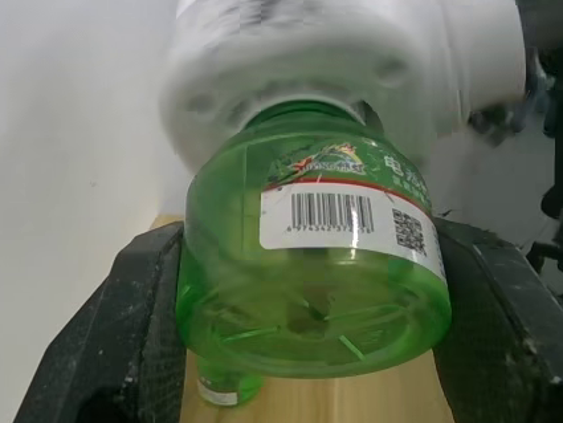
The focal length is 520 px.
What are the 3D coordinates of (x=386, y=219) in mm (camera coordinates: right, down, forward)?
(14, 1, 71)

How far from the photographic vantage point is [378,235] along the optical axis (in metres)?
0.069

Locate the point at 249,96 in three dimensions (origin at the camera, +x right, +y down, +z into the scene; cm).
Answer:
(-0.6, -2.0, 8.9)

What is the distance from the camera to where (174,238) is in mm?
85

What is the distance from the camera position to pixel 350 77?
9.2 centimetres

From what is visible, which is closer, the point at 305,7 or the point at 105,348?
the point at 105,348

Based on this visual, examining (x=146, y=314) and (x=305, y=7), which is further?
(x=305, y=7)

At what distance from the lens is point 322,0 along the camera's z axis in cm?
8.8

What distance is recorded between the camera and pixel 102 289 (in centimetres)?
7.1

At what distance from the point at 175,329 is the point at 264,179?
0.026 metres

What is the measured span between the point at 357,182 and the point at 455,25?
2.00 inches

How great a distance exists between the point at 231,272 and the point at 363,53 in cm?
4.6

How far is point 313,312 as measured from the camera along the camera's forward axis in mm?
74

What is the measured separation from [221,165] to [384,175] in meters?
0.026

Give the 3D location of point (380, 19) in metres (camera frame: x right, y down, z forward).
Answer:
(0.017, -0.032, 0.087)

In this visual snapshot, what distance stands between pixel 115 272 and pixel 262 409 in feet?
0.950

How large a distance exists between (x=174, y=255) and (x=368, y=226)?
0.101ft

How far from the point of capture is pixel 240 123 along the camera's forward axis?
3.61 inches

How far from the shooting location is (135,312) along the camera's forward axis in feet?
0.215

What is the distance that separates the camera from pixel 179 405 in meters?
0.079
